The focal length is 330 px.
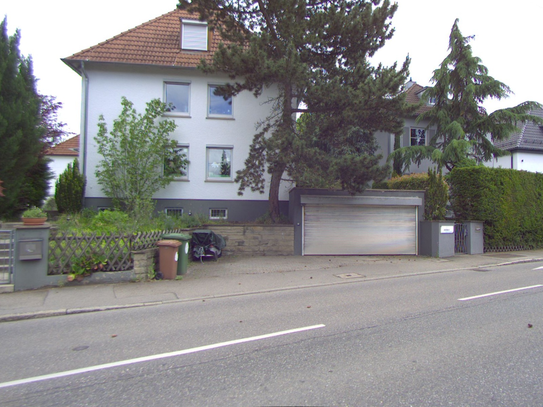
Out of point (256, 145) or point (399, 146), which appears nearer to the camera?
point (256, 145)

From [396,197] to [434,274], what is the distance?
4820mm

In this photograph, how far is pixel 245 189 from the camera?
15021mm

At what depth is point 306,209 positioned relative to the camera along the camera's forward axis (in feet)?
43.4

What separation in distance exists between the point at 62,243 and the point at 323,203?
28.8 feet

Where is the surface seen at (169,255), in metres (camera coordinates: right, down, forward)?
(-2.51, 1.24, 8.45)

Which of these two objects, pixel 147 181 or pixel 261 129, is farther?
pixel 147 181

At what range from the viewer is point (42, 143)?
1319cm

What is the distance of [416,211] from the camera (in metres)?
13.5

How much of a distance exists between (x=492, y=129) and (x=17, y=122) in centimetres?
2277

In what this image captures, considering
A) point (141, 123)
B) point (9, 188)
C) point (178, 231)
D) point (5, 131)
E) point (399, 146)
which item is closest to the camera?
point (178, 231)

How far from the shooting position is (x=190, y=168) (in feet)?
48.9

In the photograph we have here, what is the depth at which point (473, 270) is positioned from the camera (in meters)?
9.27

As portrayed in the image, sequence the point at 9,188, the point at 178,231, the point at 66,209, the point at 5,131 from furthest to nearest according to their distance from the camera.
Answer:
the point at 66,209 > the point at 9,188 > the point at 5,131 > the point at 178,231

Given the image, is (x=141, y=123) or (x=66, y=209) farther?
(x=141, y=123)

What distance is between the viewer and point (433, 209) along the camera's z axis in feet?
43.6

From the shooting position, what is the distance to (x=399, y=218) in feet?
44.1

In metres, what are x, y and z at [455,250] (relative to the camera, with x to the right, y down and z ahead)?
(7.75, 1.92, 13.57)

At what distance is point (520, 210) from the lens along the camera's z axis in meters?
14.6

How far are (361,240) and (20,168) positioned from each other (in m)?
12.4

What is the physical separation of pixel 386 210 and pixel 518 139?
2267 centimetres

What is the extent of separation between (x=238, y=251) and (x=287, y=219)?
2307 mm

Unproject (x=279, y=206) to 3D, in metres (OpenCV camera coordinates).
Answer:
(0.37, 0.11, 15.08)
